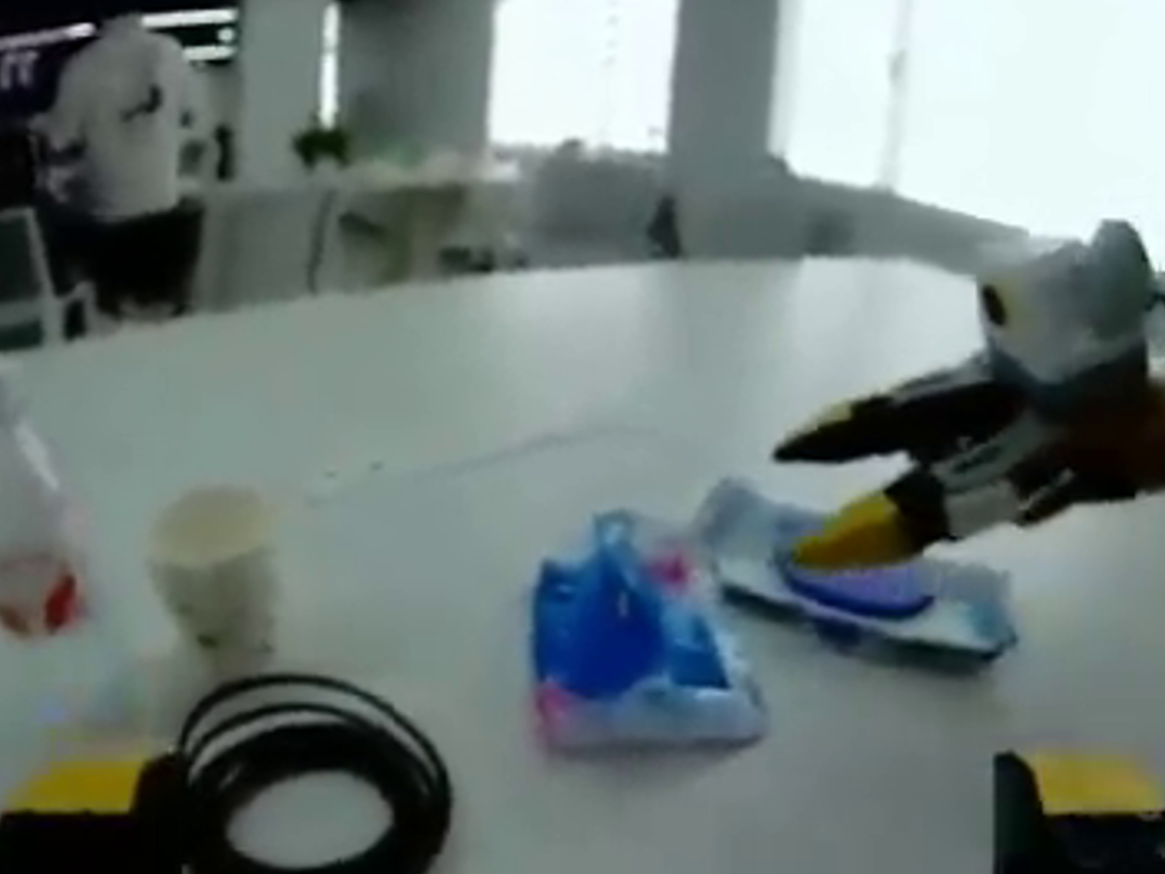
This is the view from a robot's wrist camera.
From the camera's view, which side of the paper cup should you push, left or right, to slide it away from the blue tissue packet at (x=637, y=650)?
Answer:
right
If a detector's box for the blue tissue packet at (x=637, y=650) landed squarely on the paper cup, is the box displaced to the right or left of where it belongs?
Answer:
left
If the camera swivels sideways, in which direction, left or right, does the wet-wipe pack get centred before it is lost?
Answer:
right
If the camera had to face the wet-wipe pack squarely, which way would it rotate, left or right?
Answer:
right
